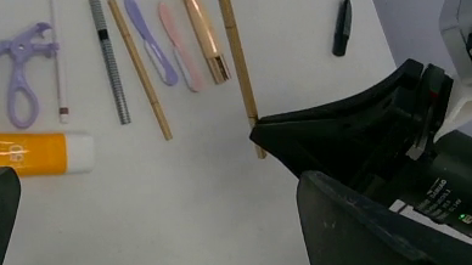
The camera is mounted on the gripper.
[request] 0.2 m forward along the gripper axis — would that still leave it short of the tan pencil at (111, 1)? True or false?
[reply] true
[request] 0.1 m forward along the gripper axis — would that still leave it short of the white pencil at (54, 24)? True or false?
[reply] true
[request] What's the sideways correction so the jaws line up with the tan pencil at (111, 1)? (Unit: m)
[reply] 0.06 to the left
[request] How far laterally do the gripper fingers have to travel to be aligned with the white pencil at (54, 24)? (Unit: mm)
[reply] 107 to the left
